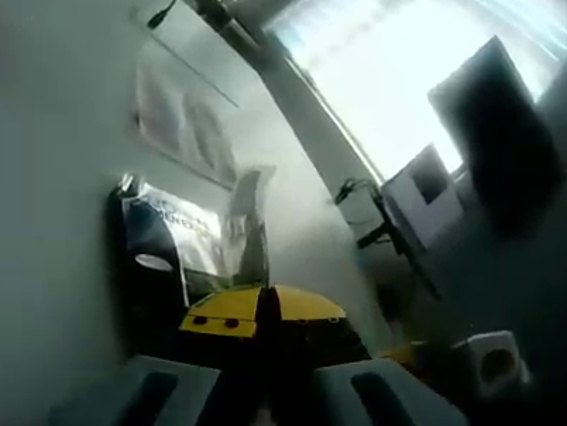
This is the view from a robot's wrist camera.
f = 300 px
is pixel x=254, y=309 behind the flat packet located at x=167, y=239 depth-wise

no

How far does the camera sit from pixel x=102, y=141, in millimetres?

about 190 mm

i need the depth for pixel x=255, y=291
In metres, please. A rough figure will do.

about 0.11 m

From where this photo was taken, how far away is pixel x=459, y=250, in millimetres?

about 928 mm

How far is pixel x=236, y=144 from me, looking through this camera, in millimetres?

about 455 mm

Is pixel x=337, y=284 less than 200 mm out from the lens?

no

